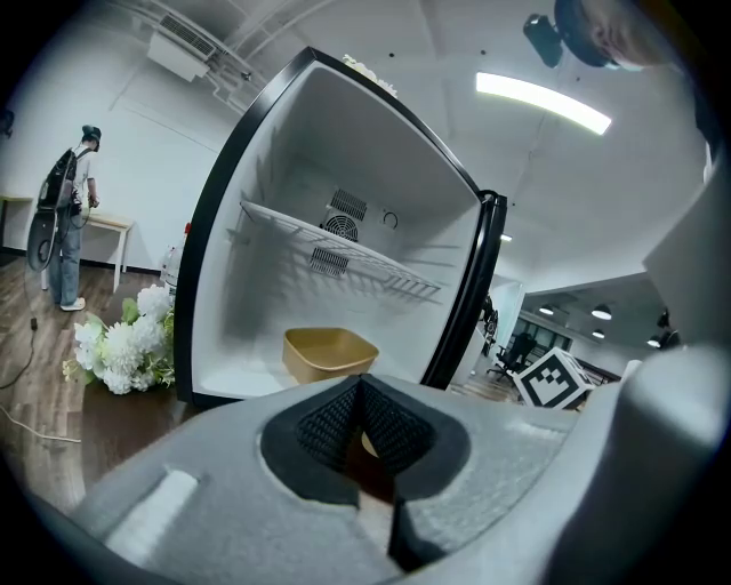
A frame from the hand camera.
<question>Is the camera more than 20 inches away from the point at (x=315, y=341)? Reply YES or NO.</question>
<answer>NO</answer>
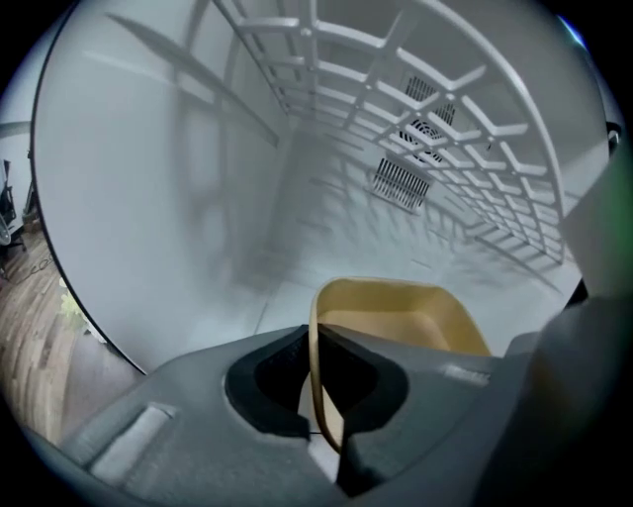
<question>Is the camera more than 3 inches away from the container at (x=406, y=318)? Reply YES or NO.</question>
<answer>YES</answer>
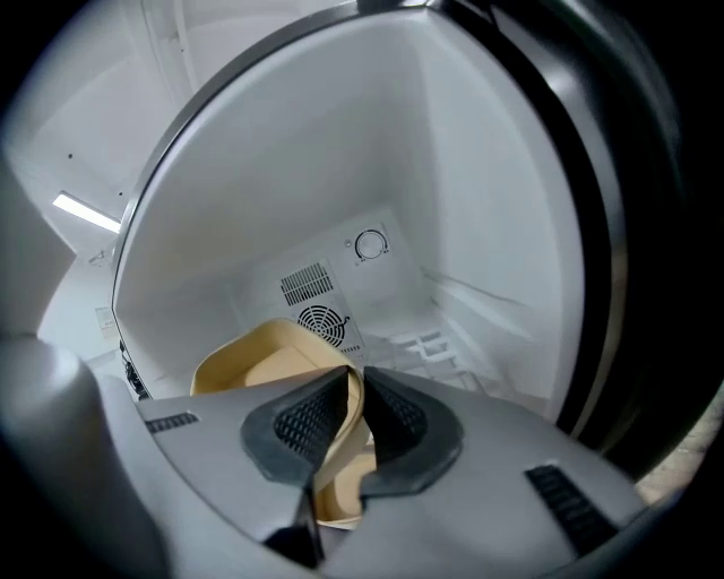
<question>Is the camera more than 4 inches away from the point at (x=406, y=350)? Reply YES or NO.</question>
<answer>YES</answer>
